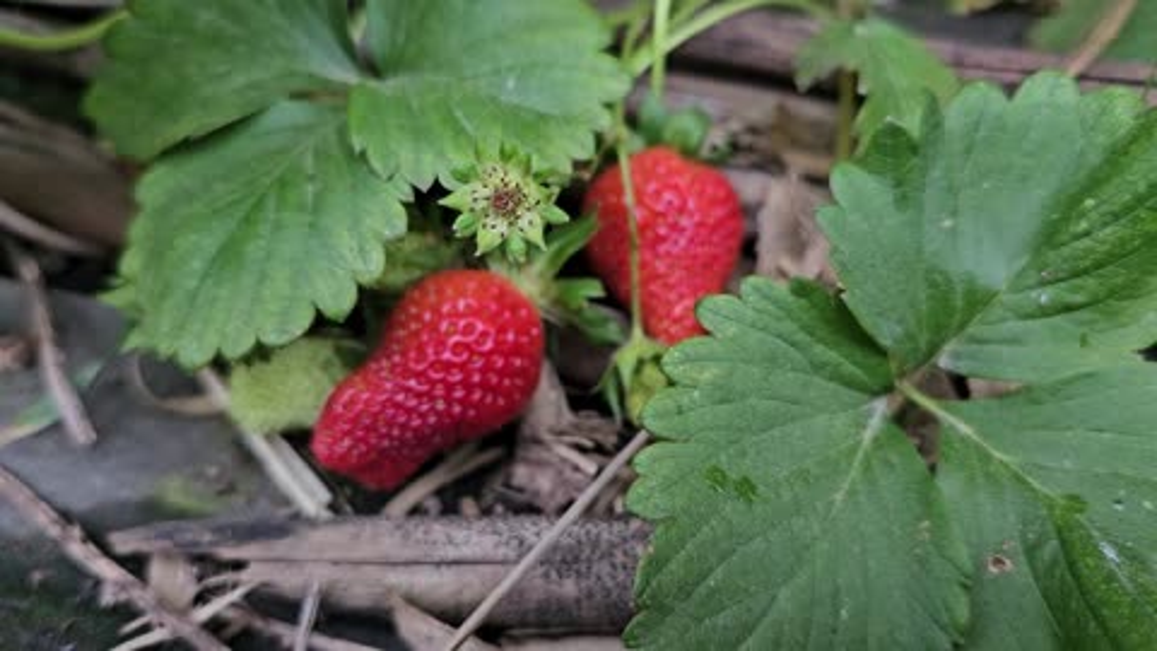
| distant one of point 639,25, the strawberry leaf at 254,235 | Point 639,25. |
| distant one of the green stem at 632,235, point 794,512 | The green stem at 632,235. |
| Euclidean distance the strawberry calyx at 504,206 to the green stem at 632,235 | 44 millimetres. |
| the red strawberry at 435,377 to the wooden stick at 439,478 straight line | 24 millimetres. |
